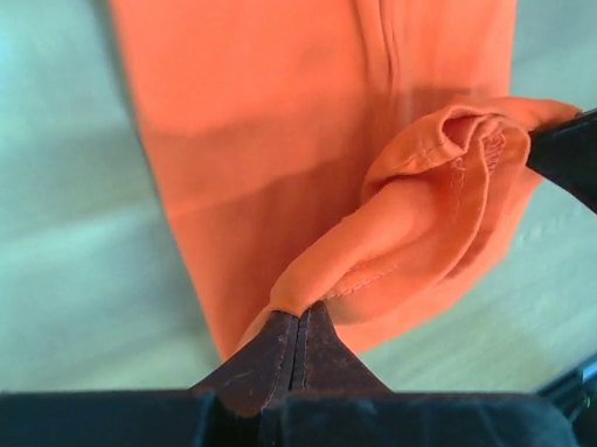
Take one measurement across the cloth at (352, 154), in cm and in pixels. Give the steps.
Physical span: about 15.7 cm
Endpoints: (151, 164), (528, 147)
Span in the image = sqrt((528 - 151)^2 + (164 - 147)^2) = 377 px
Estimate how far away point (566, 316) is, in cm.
41.9
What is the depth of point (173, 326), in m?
0.222
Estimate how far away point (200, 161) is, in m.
0.196
